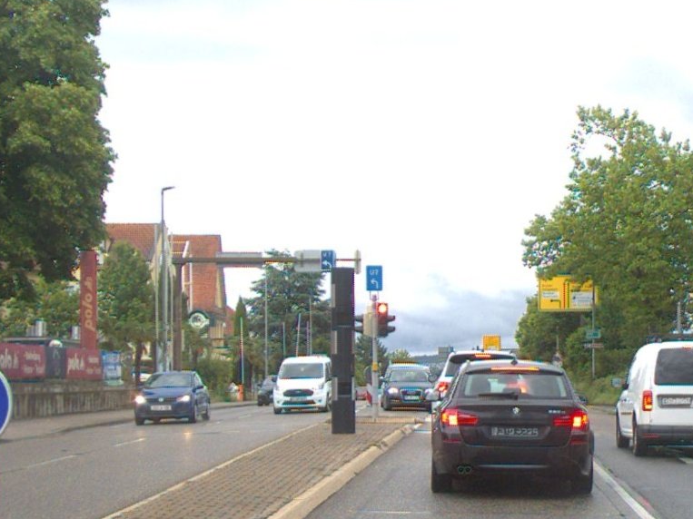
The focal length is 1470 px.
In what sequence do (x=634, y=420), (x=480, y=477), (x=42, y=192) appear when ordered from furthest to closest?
(x=42, y=192), (x=634, y=420), (x=480, y=477)

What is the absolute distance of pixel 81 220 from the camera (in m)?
55.1

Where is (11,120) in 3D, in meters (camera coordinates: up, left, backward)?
(4.61, 11.62, -53.97)

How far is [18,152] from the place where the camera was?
53074mm

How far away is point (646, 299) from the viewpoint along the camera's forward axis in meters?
71.2

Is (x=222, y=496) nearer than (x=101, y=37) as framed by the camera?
Yes

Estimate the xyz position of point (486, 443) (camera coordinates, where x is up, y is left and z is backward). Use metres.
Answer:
(-1.87, -1.49, -15.57)

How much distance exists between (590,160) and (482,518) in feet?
190

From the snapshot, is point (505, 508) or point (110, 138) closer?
point (505, 508)

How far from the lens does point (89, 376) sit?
50.7m

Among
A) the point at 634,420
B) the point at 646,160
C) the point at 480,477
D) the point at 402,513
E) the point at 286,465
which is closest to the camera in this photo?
the point at 402,513

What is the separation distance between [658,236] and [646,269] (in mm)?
1619

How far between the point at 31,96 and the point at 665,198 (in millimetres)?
29254

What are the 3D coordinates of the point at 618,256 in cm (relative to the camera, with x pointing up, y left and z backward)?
(19, -1355, -7267)

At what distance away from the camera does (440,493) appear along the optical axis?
53.9 feet

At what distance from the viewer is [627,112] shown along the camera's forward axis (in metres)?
70.5

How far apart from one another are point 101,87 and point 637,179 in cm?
2518

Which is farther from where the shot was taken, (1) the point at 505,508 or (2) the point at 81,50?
(2) the point at 81,50

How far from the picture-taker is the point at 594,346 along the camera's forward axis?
7540cm

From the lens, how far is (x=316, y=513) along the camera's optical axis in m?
14.1

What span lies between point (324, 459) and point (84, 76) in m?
38.7

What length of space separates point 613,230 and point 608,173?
2.59m

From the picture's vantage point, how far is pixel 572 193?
71.6 m
